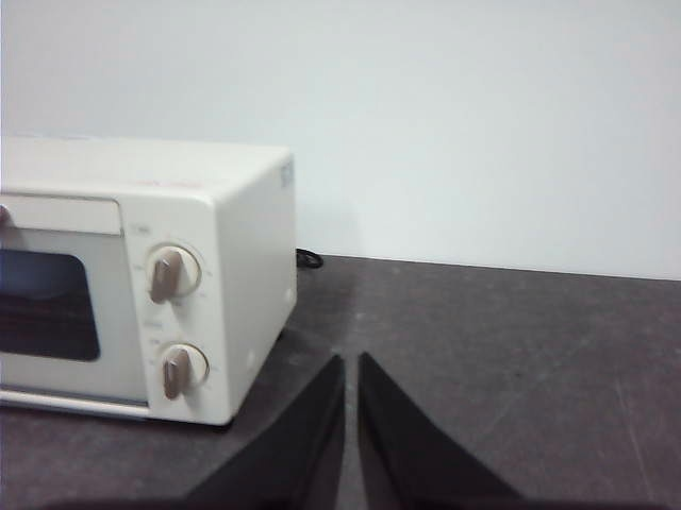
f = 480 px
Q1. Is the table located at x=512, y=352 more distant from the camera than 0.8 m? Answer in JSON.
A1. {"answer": false}

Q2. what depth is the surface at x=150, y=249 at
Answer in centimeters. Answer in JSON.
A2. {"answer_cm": 31.6}

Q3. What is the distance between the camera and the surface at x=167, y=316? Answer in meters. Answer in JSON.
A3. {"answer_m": 0.333}

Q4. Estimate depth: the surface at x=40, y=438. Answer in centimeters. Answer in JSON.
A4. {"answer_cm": 37.9}

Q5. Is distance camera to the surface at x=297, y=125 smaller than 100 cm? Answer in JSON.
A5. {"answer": true}

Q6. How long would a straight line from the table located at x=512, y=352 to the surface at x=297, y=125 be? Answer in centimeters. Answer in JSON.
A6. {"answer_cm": 42.9}

